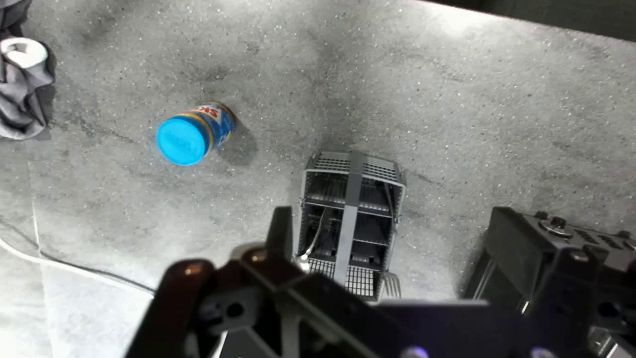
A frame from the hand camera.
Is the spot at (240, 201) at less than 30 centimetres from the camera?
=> nope
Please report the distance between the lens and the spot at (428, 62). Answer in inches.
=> 22.6
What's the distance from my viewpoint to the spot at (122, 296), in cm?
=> 84.2
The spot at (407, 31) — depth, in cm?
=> 56.1
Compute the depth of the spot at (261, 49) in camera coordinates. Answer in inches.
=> 23.5
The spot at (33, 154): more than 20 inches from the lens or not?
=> yep
